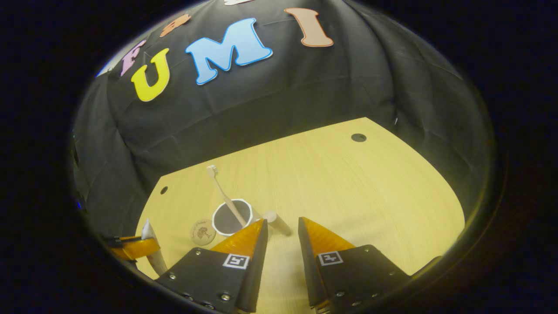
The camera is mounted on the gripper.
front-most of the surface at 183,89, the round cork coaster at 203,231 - The round cork coaster at 203,231.
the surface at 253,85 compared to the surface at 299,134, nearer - The surface at 253,85.
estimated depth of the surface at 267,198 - 33.7 cm.
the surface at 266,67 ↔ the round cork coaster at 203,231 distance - 64.9 cm.
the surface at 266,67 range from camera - 42.6 cm.
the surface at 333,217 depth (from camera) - 24.6 cm.
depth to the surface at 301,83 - 48.8 cm.
